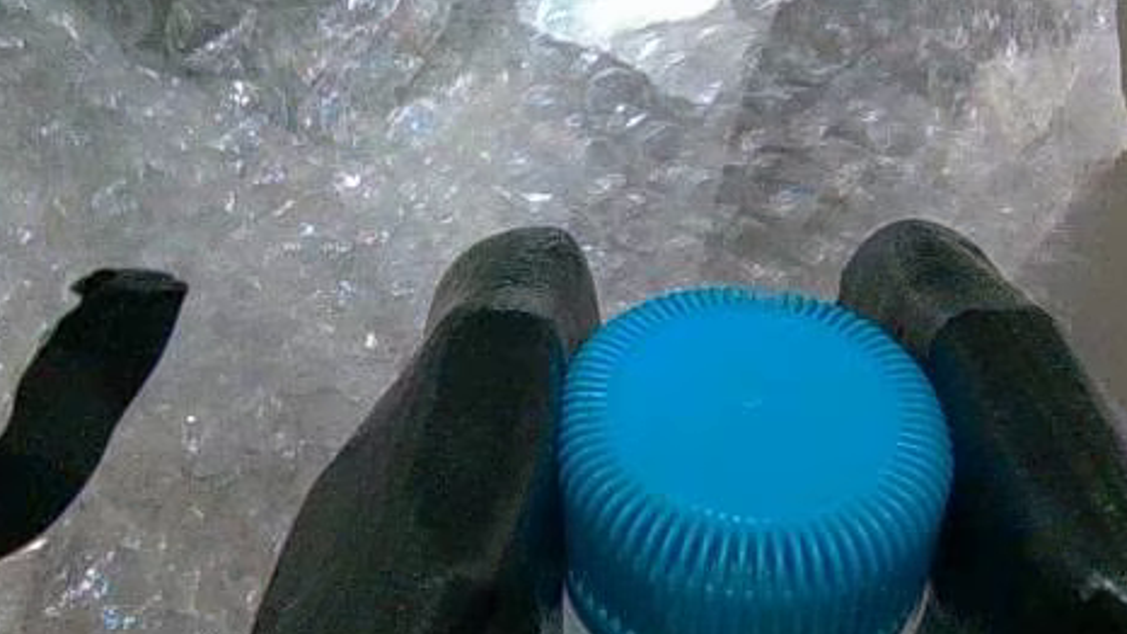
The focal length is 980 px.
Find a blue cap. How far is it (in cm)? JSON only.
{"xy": [755, 451], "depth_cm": 6.7}
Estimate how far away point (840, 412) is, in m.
0.070
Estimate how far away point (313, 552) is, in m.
0.060
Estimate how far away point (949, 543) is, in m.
0.069
